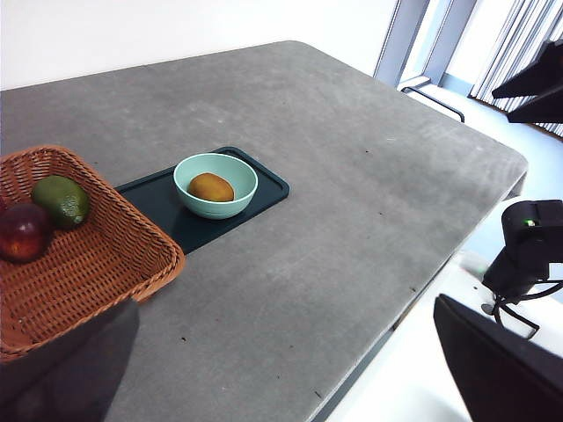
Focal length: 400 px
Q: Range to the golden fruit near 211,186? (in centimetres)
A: The camera is 57.4 centimetres from the golden fruit near 211,186.
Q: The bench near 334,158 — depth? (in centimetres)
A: It's roughly 78.8 centimetres from the lens.
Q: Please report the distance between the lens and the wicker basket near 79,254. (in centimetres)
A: Its depth is about 48.9 centimetres.
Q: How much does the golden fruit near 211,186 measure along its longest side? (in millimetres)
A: Estimated 65 millimetres.
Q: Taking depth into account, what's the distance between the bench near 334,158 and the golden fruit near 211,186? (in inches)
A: I'd say 11.9 inches.
